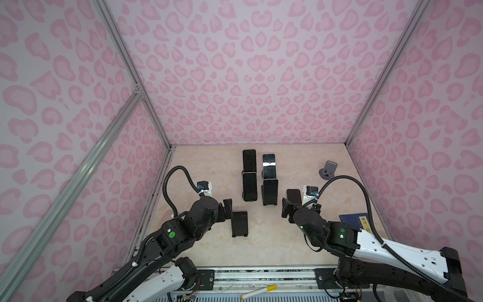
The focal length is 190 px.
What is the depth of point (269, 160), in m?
1.024
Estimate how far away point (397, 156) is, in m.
0.889
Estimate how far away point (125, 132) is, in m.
0.866
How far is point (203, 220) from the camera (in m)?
0.516
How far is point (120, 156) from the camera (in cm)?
82.8
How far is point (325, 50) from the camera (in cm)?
84.7
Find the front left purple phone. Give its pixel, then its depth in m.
(239, 221), 0.804 m
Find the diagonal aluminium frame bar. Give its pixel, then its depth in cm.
(136, 96), 89.2 cm
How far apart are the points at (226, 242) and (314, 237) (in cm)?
43.8
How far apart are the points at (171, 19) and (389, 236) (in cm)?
136.2
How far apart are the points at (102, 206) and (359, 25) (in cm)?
125.9
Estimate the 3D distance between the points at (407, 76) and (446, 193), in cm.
50.1
